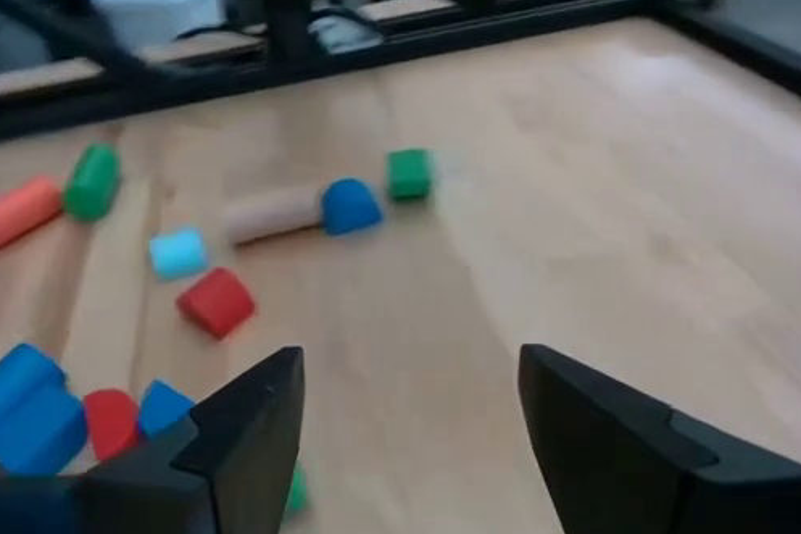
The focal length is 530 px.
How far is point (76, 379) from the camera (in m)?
0.279
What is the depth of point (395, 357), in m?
0.266
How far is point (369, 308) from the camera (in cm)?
29.1
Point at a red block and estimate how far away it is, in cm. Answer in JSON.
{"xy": [218, 300], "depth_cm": 28.6}
